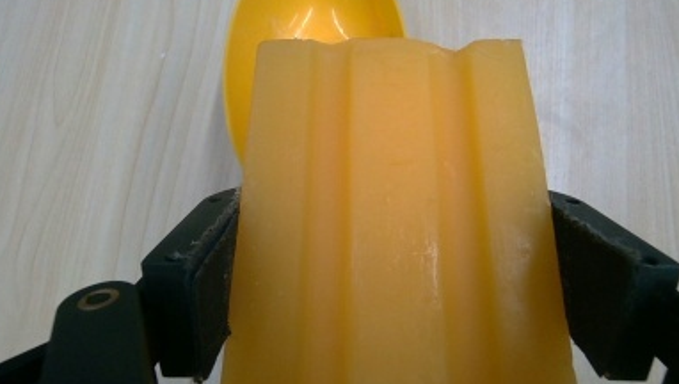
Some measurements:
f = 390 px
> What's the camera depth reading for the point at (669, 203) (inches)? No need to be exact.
8 inches
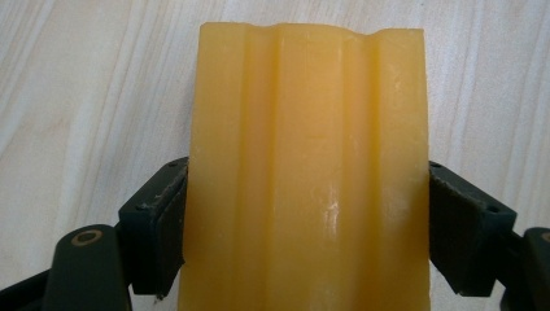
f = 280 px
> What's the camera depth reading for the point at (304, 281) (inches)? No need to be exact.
3 inches
